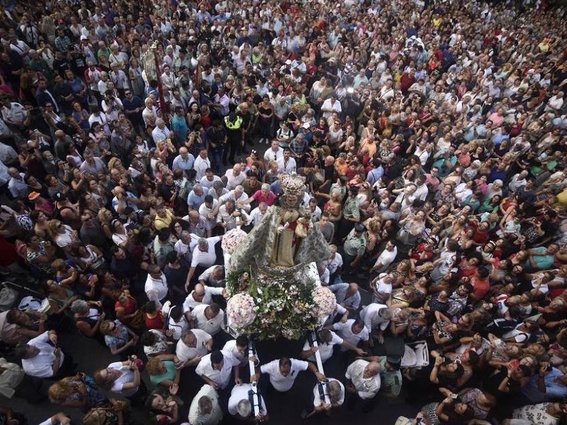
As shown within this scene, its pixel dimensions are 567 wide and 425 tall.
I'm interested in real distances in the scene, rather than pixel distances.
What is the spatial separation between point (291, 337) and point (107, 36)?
574 inches

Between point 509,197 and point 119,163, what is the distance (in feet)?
36.2

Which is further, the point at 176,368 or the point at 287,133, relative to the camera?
the point at 287,133

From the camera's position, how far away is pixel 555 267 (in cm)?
826

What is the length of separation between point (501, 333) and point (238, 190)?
666 centimetres

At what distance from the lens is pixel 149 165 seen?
9.26 metres

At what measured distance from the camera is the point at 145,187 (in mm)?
8271

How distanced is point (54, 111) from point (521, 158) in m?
15.8

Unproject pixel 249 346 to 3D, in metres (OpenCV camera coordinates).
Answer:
(-0.62, 2.43, 5.89)

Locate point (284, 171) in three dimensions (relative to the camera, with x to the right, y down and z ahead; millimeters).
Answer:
(43, -1205, 9505)

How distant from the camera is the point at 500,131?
11717 mm

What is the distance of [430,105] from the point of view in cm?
1302

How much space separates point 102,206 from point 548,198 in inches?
501

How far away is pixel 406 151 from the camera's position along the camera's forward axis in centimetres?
1165

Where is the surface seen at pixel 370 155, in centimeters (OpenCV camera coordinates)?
(277, -183, 1040)

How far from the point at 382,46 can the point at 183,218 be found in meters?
14.3

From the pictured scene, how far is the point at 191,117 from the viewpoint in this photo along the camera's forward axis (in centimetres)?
1029

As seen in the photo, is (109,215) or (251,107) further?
(251,107)

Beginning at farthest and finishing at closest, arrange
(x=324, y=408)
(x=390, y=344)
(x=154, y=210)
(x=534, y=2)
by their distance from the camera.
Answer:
(x=534, y=2) → (x=154, y=210) → (x=390, y=344) → (x=324, y=408)

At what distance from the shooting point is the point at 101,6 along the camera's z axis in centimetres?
1488

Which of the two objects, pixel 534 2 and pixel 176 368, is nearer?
pixel 176 368

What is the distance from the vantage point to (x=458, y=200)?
9662 millimetres

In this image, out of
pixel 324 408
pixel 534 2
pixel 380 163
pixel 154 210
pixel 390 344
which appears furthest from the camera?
pixel 534 2
